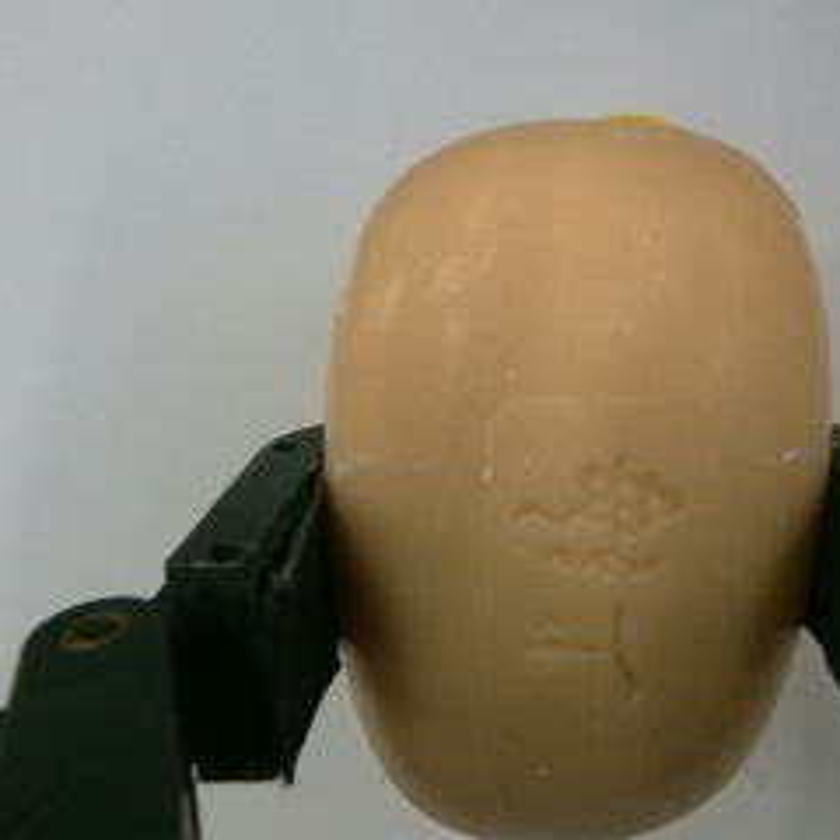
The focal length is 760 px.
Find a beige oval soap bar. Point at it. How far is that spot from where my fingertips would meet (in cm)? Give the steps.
Where the fingertips would meet: pixel (576, 470), depth ≈ 11.4 cm
Beige oval soap bar: pixel (579, 407), depth ≈ 7.2 cm
Ahead = object depth − fingertip depth = 7.2 − 11.4 = -4.2 cm
Right of the fingertips ≈ -0.3 cm
Down from the fingertips ≈ -0.9 cm
Distance = √(ahead² + right² + down²) = √((-4.2)² + (-0.3)² + (-0.9)²) = 4.3 cm
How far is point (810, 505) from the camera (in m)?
0.085
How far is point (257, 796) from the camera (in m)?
0.187
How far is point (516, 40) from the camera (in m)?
0.226
